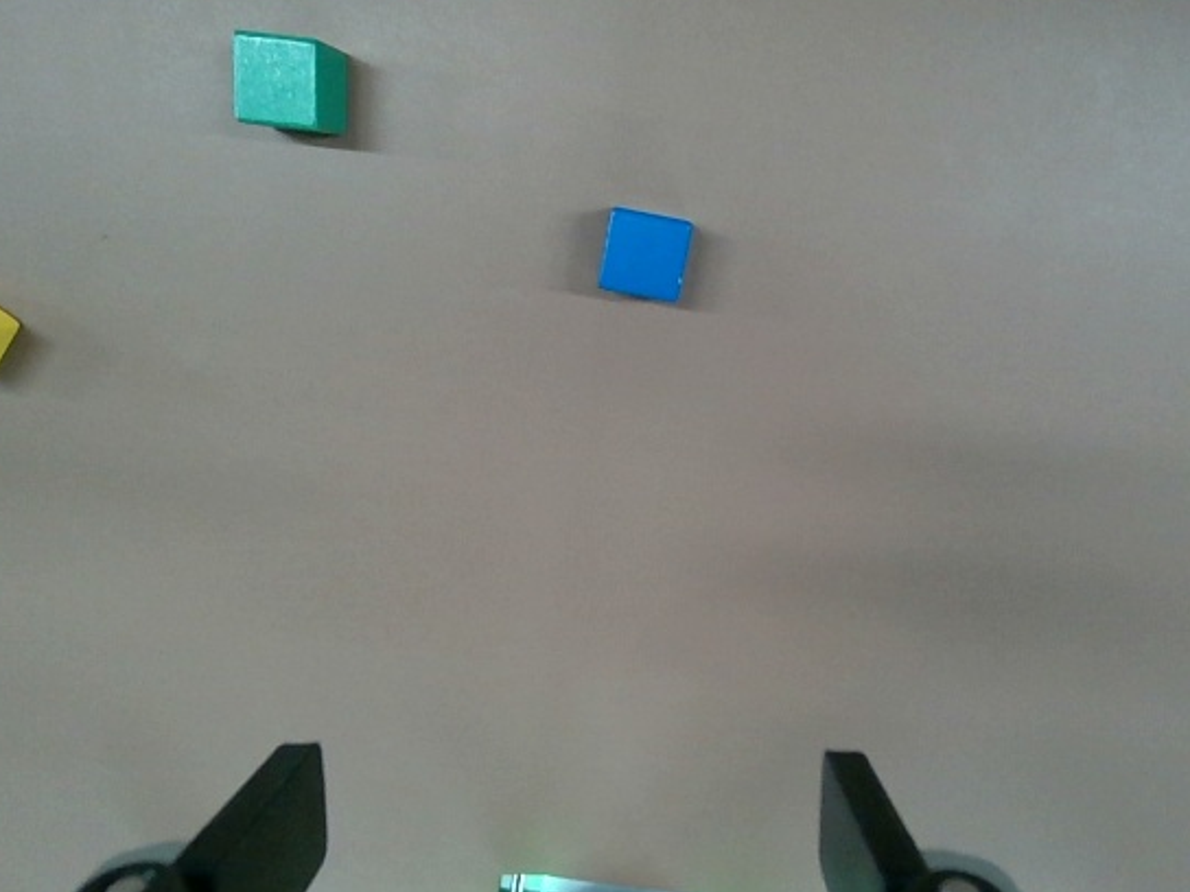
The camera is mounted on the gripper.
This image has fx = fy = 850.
Does the block at (289, 79) have to shift right or left so it's in the horizontal middle of the photo? right
Based on the image, is the block at (289, 79) more than 3.8 inches across? no
